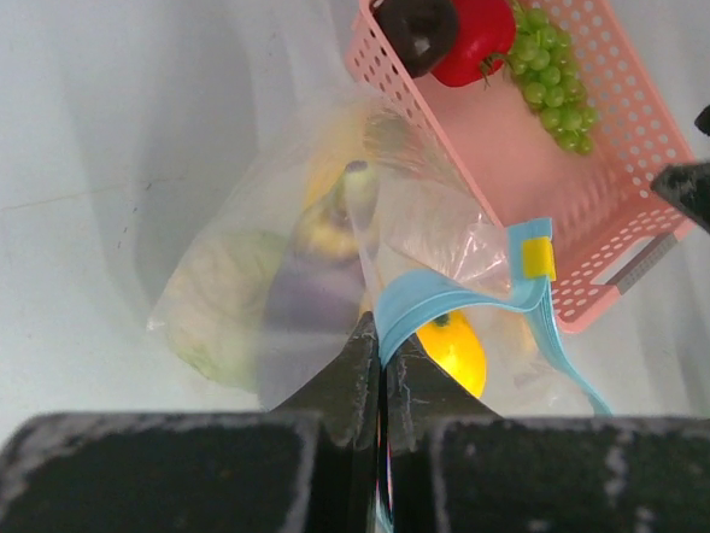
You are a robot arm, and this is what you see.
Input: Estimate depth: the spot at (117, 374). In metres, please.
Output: 0.366
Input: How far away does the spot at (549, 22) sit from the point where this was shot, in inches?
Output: 18.6
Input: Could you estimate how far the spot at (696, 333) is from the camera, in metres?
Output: 0.526
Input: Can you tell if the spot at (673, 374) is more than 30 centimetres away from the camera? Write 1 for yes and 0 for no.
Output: 1
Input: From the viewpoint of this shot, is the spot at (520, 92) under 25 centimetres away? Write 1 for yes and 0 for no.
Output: 0
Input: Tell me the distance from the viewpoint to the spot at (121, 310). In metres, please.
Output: 0.371
